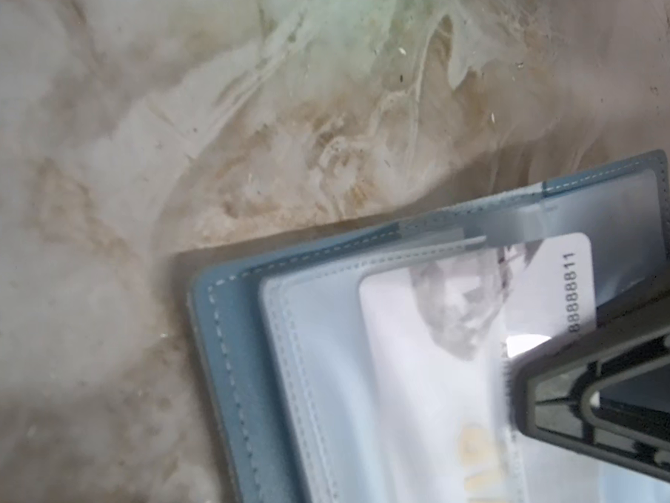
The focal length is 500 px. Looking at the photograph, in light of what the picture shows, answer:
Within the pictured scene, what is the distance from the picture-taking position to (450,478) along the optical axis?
103 millimetres

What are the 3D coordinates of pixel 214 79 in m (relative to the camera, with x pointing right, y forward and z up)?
(-0.025, 0.101, 0.032)

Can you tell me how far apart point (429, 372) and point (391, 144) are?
57 millimetres

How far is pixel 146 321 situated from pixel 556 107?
163 millimetres

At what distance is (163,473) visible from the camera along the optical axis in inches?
3.19

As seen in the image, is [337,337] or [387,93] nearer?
[337,337]

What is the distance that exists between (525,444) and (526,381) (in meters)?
0.018

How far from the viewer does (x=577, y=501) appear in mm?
120

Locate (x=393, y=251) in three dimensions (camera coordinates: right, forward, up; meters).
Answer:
(0.011, 0.103, -0.001)

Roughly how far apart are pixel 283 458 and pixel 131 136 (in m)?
0.061

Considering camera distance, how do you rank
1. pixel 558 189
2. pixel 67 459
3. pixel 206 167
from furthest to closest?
pixel 558 189, pixel 206 167, pixel 67 459

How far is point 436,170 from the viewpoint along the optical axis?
140mm

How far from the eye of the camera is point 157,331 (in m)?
0.085

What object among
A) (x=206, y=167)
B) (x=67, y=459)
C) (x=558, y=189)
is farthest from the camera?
(x=558, y=189)

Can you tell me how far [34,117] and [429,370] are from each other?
0.083m

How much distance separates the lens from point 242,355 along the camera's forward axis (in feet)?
0.286

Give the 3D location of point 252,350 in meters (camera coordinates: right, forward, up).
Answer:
(-0.015, 0.088, -0.017)

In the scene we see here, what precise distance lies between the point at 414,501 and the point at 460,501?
0.012m

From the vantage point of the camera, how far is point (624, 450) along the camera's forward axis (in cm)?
11.1

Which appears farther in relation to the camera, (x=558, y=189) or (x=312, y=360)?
(x=558, y=189)

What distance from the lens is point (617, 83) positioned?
224 millimetres

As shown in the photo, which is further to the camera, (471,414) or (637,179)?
(637,179)

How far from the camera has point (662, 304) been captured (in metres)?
0.109
